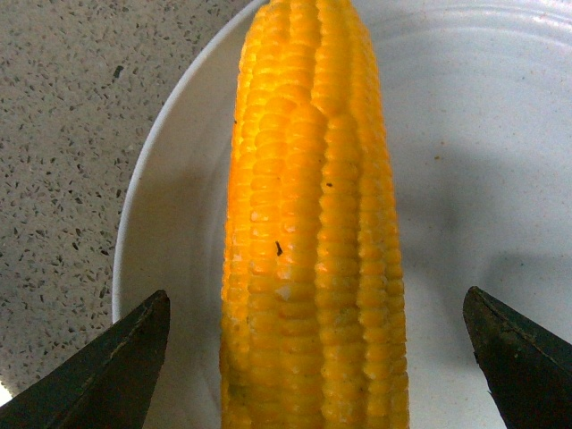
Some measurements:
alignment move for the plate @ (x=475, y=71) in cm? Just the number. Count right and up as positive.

5.6, 5.3

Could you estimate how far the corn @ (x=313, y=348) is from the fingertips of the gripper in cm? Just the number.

3.1

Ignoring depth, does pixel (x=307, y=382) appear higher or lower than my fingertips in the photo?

lower

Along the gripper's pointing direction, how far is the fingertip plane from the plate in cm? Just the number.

5.3

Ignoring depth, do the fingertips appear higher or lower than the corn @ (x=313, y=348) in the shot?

higher

